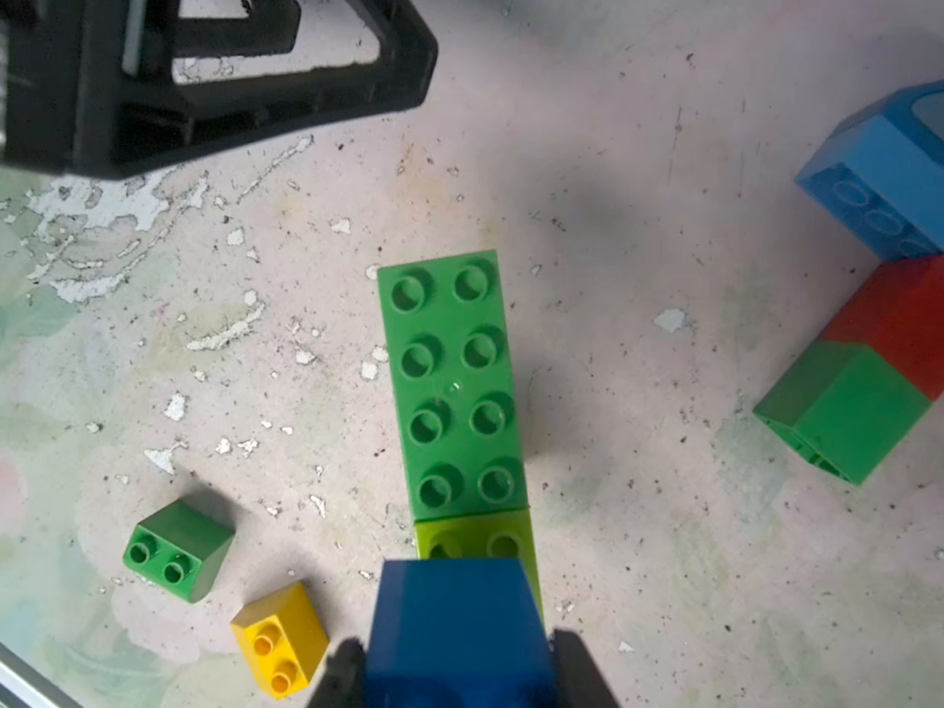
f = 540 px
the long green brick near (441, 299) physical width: 0.031 m
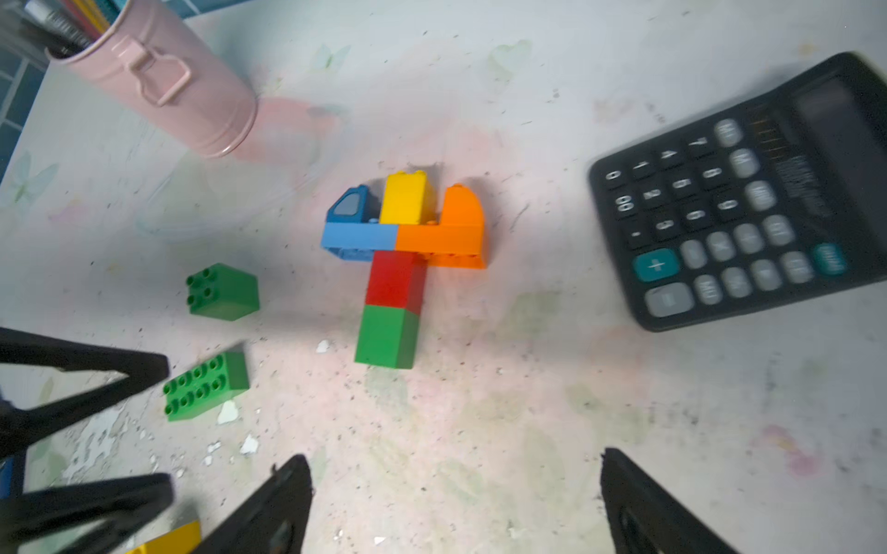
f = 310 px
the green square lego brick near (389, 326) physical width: 0.042 m
